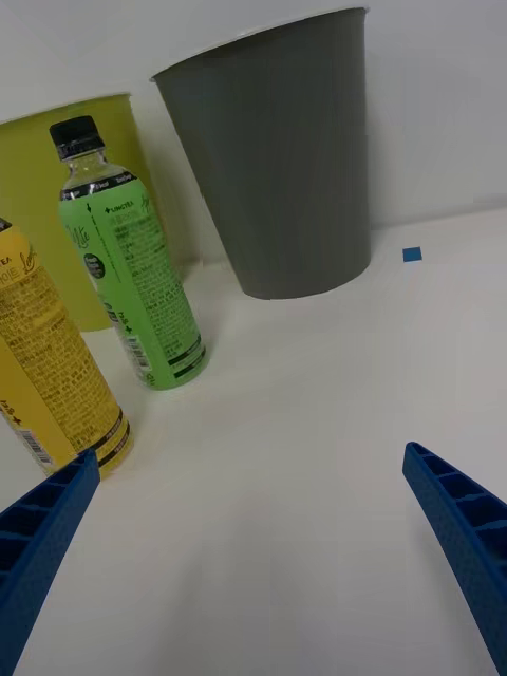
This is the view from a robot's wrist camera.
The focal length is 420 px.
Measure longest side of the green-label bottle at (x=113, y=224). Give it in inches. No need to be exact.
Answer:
8 inches
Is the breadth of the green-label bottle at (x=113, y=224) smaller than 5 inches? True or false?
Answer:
true
